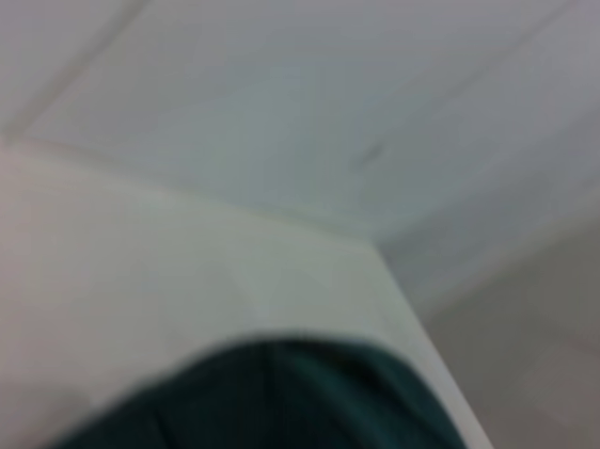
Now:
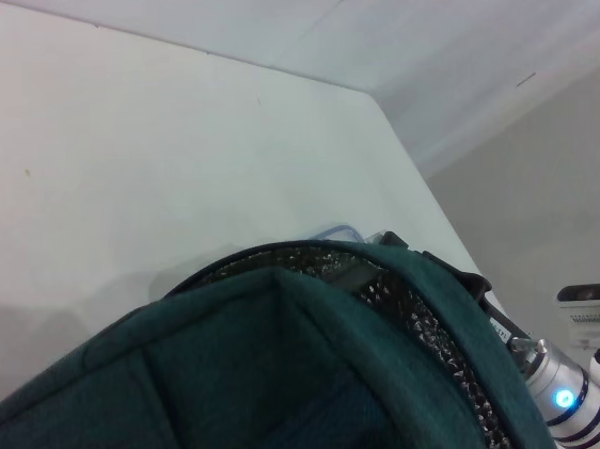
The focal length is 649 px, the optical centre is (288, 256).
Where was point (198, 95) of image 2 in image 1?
[227, 243]
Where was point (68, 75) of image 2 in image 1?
[130, 224]
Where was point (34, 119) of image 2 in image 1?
[104, 259]
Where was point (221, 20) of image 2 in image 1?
[250, 185]
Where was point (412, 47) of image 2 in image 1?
[407, 210]
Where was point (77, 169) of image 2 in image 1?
[134, 299]
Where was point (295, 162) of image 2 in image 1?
[305, 302]
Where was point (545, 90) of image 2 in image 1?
[527, 250]
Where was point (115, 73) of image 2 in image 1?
[165, 223]
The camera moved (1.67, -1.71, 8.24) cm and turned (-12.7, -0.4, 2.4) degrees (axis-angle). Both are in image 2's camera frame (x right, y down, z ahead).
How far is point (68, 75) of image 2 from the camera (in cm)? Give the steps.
In image 1: (130, 224)
Lens distortion: small
With the camera's turn undone = (130, 224) rotated by (12.7, 0.4, -2.4) degrees = (125, 83)
Disparity in x = 125 − 68 = 57 px
Pixels from centre = 125 − 288 = -163 px
Depth = (focal length × move right − pixels from centre × move ahead) / disparity = (649 × 1.67 − (-163) × 8.24) / 57 = (1083.83 − (-1343.12)) / 57 = 2426.95 / 57 = 42.6 cm
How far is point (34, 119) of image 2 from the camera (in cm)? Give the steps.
In image 1: (104, 259)
Lens distortion: small
With the camera's turn undone = (104, 259) rotated by (12.7, 0.4, -2.4) degrees = (102, 121)
Disparity in x = 102 − 34 = 68 px
Pixels from centre = 102 − 288 = -186 px
Depth = (focal length × move right − pixels from centre × move ahead) / disparity = (649 × 1.67 − (-186) × 8.24) / 68 = (1083.83 − (-1532.64)) / 68 = 2616.47 / 68 = 38.5 cm
